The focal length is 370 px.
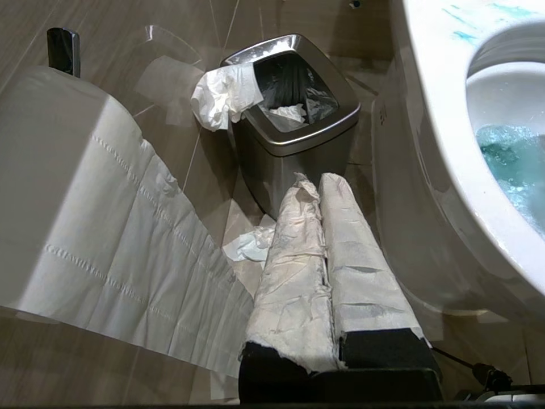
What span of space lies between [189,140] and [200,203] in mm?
120

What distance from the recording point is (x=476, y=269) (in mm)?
382

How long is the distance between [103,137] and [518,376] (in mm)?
775

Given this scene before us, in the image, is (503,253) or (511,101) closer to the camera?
(503,253)

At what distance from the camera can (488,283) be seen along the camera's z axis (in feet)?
1.236

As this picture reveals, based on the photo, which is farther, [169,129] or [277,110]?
[277,110]

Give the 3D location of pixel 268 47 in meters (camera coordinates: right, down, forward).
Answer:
(-0.006, -0.274, 0.648)

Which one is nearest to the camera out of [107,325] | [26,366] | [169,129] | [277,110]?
[107,325]

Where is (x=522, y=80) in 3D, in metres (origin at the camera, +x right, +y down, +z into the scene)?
(0.369, -0.183, 0.536)

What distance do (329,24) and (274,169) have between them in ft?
2.079

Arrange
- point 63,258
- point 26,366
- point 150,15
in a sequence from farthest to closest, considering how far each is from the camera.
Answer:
point 150,15 → point 26,366 → point 63,258

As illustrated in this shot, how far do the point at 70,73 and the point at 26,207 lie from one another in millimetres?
77

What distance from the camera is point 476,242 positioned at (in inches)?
14.03

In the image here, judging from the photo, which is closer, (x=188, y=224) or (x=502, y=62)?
(x=188, y=224)

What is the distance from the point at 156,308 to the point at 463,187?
30.4 cm

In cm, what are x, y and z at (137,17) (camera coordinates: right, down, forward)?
(-13.7, -19.0, 37.9)

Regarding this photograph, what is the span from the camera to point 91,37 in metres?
0.310

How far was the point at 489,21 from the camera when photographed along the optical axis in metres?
0.478

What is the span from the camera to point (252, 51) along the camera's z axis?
636mm

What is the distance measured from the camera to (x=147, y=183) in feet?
0.707

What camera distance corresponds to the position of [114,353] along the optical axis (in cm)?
37.5

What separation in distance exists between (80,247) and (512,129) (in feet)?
2.126

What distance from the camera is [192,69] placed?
541 millimetres
